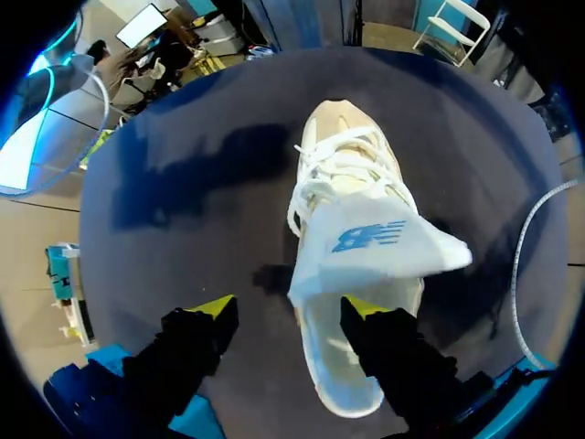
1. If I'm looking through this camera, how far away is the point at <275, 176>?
About 9.0 inches
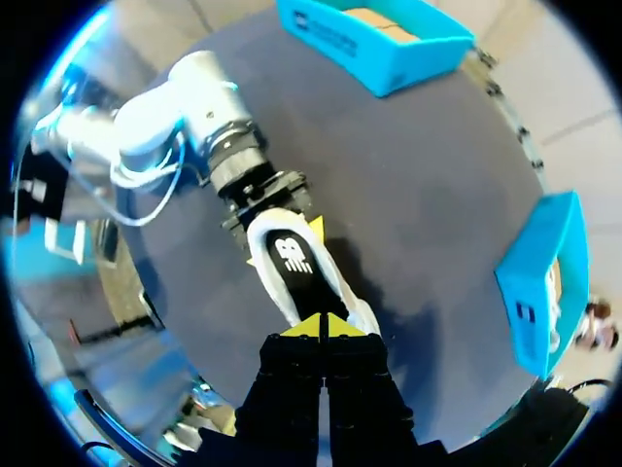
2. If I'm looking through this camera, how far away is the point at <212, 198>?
About 12.6 inches
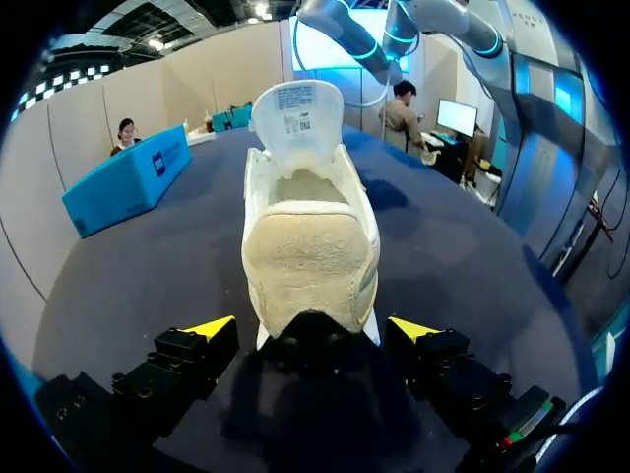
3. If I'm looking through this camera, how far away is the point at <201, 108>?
About 71.2 inches
